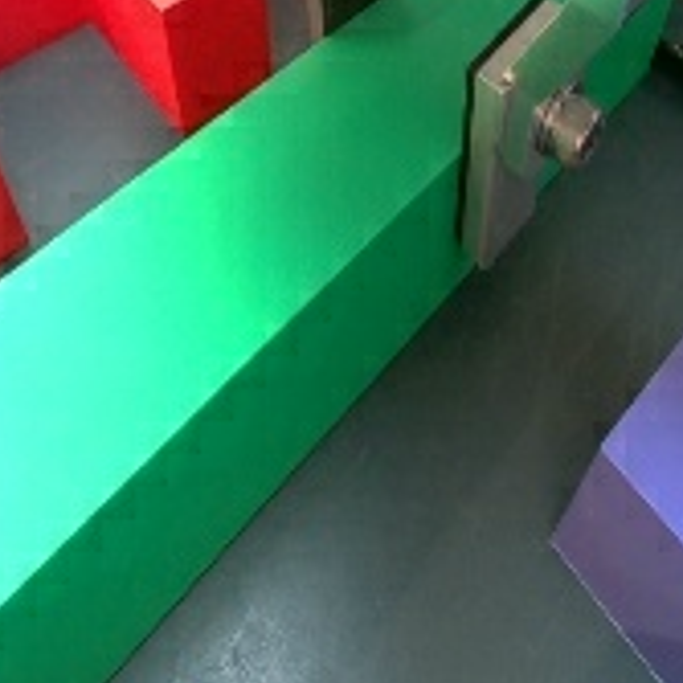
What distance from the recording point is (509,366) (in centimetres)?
14.3

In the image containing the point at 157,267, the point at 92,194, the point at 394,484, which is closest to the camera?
the point at 157,267

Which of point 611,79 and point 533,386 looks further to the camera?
point 611,79

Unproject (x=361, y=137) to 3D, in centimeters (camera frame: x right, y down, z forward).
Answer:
(0.4, -2.9, 12.1)

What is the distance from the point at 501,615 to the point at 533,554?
0.038ft

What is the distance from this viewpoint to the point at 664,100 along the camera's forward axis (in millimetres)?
183

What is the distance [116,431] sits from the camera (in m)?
0.094

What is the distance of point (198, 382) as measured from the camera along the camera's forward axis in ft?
0.321

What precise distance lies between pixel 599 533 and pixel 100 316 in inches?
3.48

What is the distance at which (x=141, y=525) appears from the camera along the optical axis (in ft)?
0.329

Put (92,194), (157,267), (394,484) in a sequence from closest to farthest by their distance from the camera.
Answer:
(157,267), (394,484), (92,194)

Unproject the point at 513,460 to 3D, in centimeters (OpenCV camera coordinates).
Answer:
(3.6, 1.9, 13.3)

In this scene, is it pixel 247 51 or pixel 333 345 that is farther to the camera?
pixel 247 51

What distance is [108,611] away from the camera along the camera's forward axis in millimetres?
117

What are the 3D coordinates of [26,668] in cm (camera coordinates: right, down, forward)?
(-5.0, 3.9, 10.8)

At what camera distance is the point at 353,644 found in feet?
0.386

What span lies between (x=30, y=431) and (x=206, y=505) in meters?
0.029

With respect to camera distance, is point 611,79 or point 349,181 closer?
point 349,181

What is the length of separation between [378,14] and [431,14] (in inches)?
0.54

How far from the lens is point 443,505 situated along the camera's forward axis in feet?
0.422

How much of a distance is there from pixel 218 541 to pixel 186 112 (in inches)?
3.52

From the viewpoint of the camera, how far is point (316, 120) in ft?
0.402

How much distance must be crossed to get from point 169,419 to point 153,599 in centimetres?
3.1
